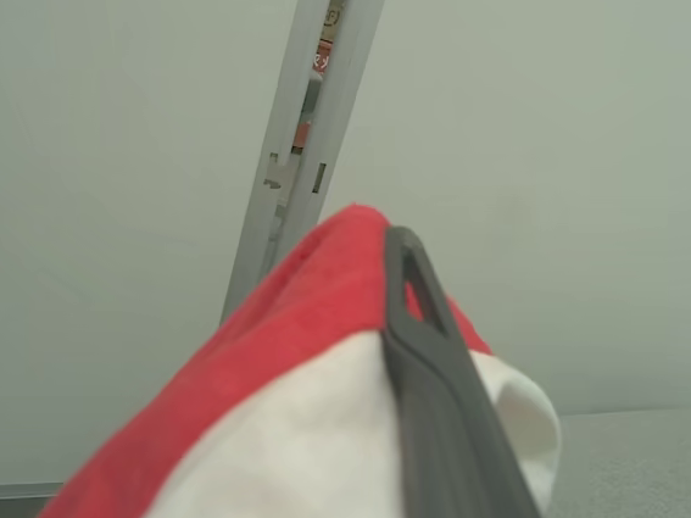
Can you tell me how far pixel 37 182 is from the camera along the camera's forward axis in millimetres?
555

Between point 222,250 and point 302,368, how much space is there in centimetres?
59.3

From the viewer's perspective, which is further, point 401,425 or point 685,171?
point 685,171

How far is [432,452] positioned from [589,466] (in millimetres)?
514

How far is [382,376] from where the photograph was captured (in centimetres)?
7.9

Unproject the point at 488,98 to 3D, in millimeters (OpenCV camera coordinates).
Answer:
(169, -189, 685)

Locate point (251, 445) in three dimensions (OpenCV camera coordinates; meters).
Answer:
(-0.010, 0.021, 0.069)

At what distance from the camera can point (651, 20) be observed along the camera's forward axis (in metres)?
0.71

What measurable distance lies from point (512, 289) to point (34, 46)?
0.65 m

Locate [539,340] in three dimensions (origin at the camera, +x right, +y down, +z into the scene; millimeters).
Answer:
(291, 122, 908)

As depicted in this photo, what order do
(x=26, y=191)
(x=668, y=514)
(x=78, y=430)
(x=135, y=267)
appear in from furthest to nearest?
(x=78, y=430) > (x=135, y=267) > (x=26, y=191) > (x=668, y=514)

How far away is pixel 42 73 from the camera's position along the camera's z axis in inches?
20.21

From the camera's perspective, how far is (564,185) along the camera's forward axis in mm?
788

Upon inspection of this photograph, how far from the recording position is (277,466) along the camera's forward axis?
68 mm

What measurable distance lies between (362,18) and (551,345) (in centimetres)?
58.4

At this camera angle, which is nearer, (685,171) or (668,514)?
(668,514)

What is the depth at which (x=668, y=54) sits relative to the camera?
0.75m

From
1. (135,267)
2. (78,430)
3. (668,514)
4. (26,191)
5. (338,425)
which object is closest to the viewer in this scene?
(338,425)

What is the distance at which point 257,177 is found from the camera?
24.88 inches

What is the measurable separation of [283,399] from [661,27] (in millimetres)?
831

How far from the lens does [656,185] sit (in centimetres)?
85.1

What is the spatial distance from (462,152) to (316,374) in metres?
0.66

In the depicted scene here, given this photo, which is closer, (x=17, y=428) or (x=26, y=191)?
(x=26, y=191)
